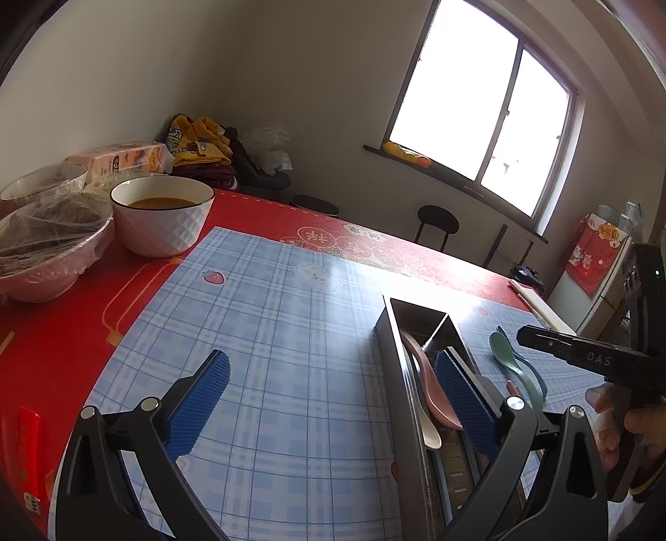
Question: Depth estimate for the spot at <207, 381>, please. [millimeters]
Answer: around 84 mm

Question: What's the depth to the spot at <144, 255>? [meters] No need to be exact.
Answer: around 0.25 m

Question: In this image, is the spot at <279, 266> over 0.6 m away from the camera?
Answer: nope

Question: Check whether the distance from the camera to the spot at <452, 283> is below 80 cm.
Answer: yep

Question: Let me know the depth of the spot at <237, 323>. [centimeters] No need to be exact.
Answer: around 23 cm

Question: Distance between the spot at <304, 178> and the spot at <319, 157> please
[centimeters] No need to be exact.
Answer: around 13 cm

